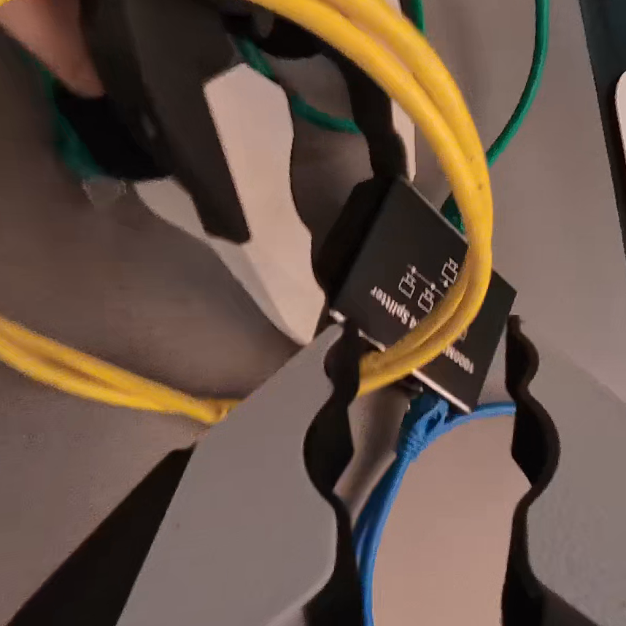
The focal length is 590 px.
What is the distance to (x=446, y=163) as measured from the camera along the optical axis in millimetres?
131

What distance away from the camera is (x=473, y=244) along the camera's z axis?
14.5 centimetres

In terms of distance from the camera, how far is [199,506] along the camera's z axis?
87 millimetres

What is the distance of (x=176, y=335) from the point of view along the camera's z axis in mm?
233
